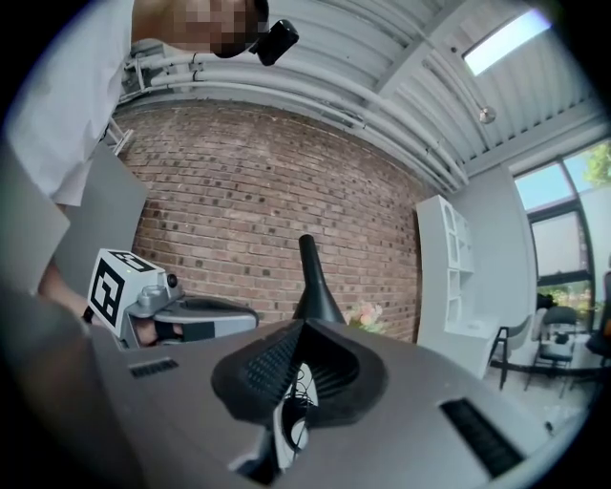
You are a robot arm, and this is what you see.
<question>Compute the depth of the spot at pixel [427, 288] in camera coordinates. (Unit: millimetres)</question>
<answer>roughly 1089 millimeters</answer>
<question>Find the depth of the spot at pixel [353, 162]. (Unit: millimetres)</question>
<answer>roughly 1097 millimeters</answer>
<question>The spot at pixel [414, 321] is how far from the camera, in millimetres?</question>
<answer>roughly 1114 millimeters</answer>
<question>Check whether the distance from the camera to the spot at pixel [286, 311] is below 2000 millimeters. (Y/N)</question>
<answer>Y</answer>
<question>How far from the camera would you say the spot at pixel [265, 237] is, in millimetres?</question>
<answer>roughly 791 millimeters</answer>
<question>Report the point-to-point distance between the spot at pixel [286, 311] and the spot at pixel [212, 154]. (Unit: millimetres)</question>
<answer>roughly 1122 millimeters</answer>
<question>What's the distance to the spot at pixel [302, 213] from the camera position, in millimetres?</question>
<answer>roughly 881 millimeters</answer>
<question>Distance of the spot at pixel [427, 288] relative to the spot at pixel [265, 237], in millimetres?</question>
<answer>roughly 1463 millimeters</answer>
